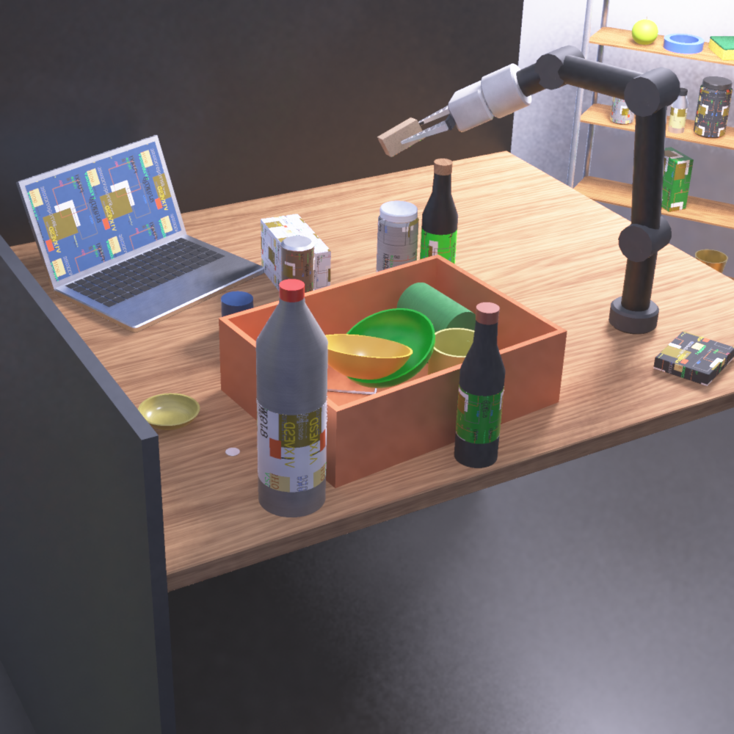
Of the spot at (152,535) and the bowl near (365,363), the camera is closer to the spot at (152,535).
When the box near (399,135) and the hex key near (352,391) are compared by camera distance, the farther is the box.
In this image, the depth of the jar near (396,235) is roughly 2.20 m.
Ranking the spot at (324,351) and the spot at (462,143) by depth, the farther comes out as the spot at (462,143).
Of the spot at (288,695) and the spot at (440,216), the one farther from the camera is the spot at (288,695).
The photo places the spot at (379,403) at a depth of 1.75 m.
